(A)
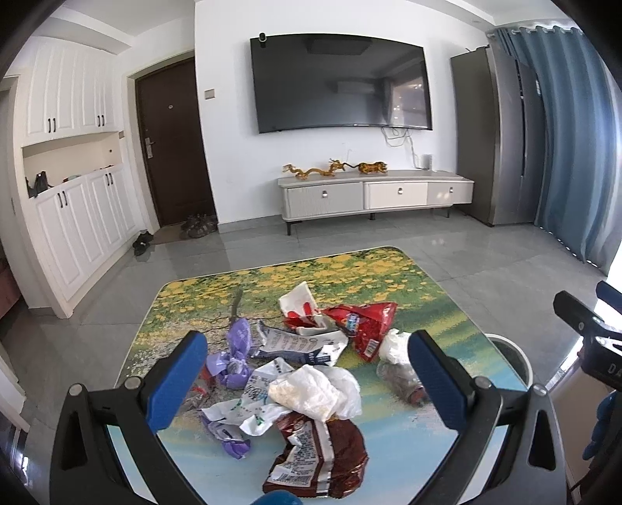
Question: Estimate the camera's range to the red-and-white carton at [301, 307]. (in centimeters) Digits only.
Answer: 39.5

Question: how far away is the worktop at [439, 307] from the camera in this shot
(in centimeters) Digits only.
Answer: 36.8

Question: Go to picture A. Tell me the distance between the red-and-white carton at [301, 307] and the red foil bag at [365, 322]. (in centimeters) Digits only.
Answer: 12.9

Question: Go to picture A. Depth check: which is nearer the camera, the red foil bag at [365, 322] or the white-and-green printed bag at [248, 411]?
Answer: white-and-green printed bag

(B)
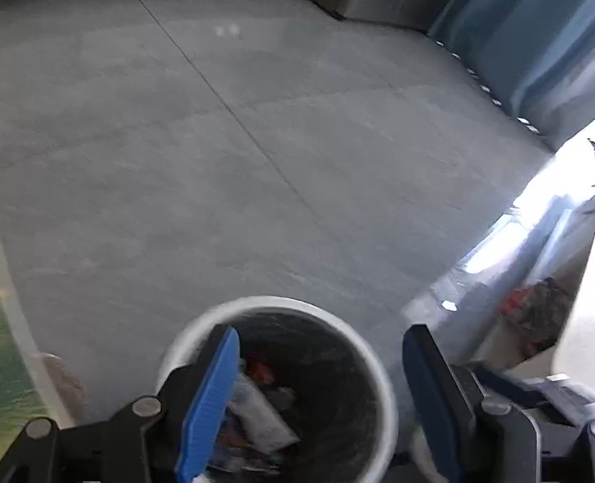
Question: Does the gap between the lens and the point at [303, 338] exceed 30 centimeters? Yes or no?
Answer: yes

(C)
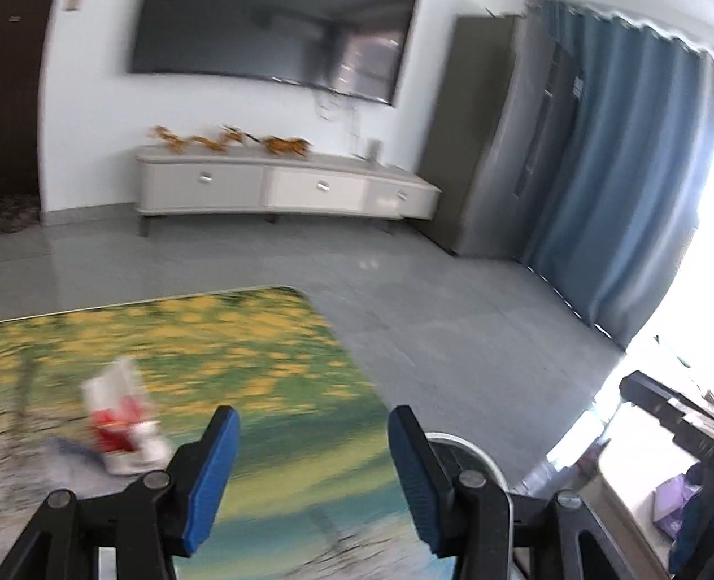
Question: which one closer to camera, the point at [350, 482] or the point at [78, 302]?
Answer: point at [350, 482]

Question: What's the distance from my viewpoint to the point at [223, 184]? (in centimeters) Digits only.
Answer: 155.4

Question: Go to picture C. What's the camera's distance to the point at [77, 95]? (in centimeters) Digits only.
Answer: 110.2

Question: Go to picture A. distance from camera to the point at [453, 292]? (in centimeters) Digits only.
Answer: 107.8

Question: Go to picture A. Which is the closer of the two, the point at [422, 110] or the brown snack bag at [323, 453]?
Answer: brown snack bag at [323, 453]

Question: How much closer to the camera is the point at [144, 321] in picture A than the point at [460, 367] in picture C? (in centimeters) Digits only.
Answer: 86.8

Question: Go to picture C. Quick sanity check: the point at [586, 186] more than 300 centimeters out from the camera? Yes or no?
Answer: no

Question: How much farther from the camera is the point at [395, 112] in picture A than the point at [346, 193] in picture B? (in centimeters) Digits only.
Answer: 70.3

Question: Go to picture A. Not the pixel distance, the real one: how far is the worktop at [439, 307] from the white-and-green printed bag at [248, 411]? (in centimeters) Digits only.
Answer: 34.2

